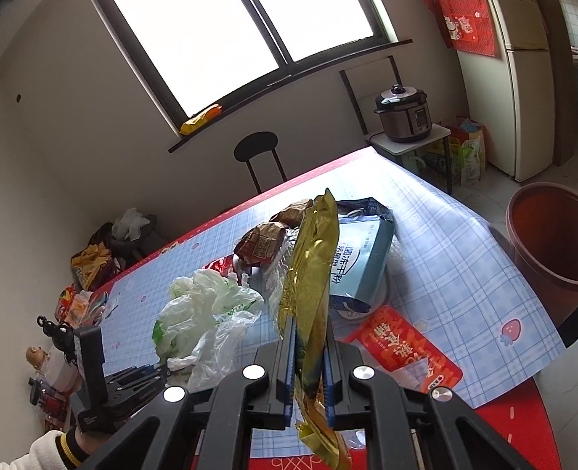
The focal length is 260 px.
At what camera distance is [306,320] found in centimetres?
9.7

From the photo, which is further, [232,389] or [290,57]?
[290,57]

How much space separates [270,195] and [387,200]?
0.34 meters

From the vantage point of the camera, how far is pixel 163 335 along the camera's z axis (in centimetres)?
29.5

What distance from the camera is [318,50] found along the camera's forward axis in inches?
51.31

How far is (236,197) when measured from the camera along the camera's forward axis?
1587 mm

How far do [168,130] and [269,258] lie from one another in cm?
123.7

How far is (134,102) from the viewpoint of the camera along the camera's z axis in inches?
44.20

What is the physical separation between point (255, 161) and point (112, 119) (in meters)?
0.93

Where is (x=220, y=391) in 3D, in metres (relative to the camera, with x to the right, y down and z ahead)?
(-0.020, 0.044, 0.063)

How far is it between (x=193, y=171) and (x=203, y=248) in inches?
35.96

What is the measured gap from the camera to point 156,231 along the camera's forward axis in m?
1.52

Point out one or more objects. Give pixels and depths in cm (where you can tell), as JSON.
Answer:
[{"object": "gold foil wrapper", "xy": [310, 271], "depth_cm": 10.4}, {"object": "light blue package", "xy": [360, 263], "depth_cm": 30.1}, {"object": "brown bin", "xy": [562, 246]}]

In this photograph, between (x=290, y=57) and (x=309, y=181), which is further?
(x=290, y=57)

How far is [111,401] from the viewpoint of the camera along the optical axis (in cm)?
18.1

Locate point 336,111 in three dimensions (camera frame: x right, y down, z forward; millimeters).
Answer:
(270, -735, 1395)

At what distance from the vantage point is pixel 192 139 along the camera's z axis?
4.356 ft

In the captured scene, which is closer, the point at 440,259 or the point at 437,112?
the point at 440,259
